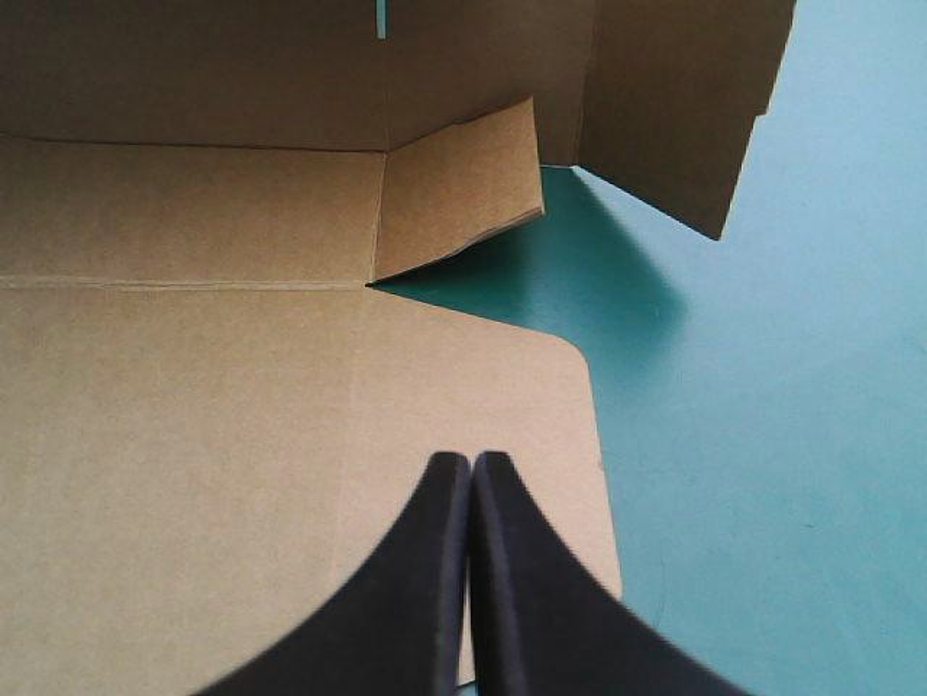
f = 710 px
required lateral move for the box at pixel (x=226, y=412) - Left
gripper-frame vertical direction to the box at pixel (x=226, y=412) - Down
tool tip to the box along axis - 14 centimeters
